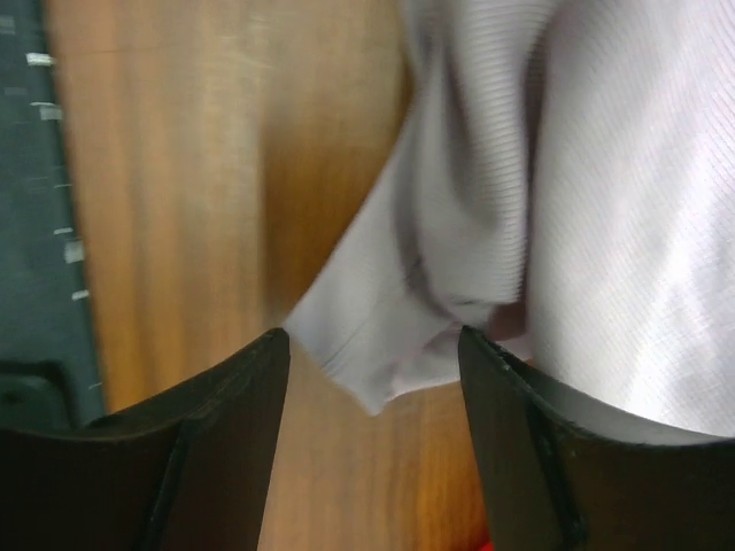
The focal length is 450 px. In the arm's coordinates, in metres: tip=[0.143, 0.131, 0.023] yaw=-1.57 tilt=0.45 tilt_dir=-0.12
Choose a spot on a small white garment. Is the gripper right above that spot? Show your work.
Small white garment: at (557, 178)
Going straight down, the gripper lands at: (372, 334)
Offset right in the picture ≈ 0.044 m
Offset up in the picture ≈ 0.056 m
Picture right, in the arm's axes = (cos(yaw), sin(yaw)) = (cos(-1.57), sin(-1.57)) = (0.001, -1.000)
Picture up, in the arm's axes = (-sin(yaw), cos(yaw)) = (1.000, 0.001)
Move = offset right × picture right + offset up × picture up = 0.044 × (0.001, -1.000) + 0.056 × (1.000, 0.001) = (0.056, -0.044) m
Goal = tip + move = (0.143, 0.131) + (0.056, -0.044) = (0.199, 0.087) m
Distance to move = √(0.056² + (-0.044)²) = 0.071 m
Lined up (within 0.02 m)? 0.071 ≥ 0.02, so no
